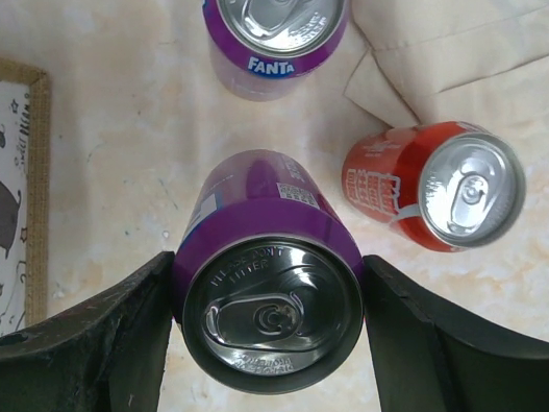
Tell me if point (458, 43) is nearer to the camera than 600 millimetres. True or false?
True

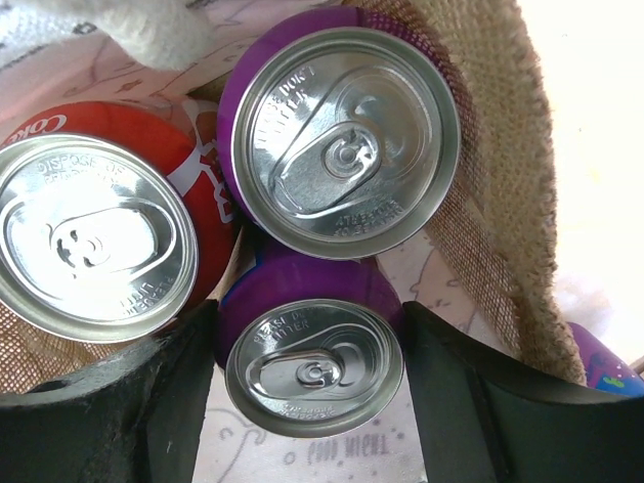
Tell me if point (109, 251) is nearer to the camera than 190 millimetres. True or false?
True

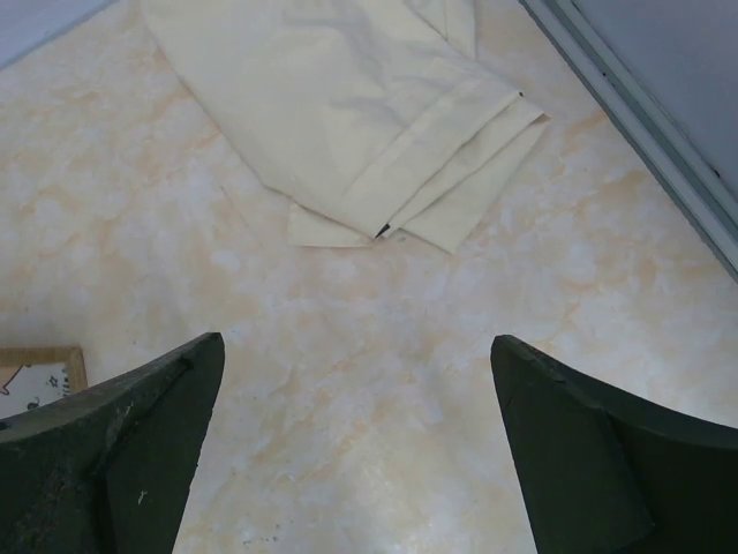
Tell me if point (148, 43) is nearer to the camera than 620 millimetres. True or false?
True

